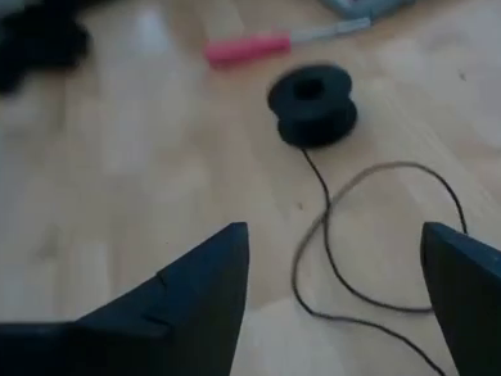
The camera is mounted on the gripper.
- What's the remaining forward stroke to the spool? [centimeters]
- The approach-axis offset between the TCP and the spool is 20.5 centimetres.
